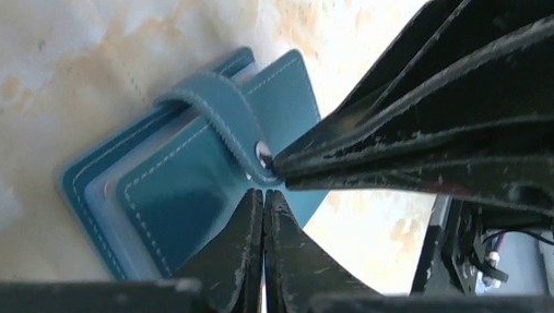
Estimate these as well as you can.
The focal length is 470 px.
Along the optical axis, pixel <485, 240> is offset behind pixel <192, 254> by 13 inches.
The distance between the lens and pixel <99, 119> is 6 inches.
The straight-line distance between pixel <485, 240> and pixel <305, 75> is 14 inches.
